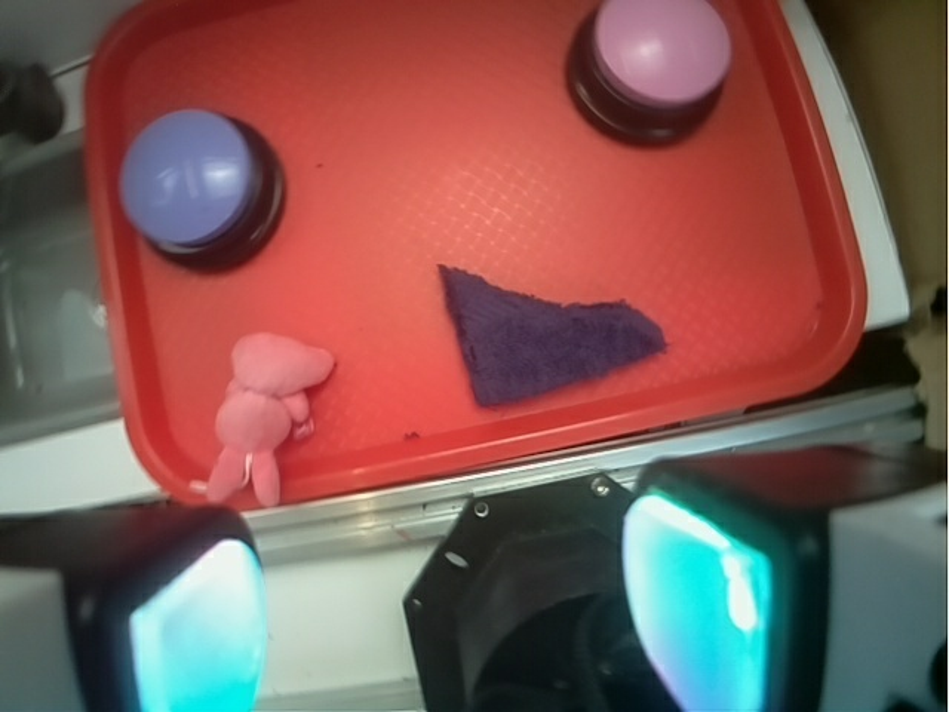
The lavender-blue button at (193, 178) is roughly 83 mm across.
In the real scene, the lavender-blue button at (193, 178) and the dark purple cloth at (546, 338) are separated by 195 mm, point to point.
Along the camera's viewing axis, the red tray is 262 mm out.
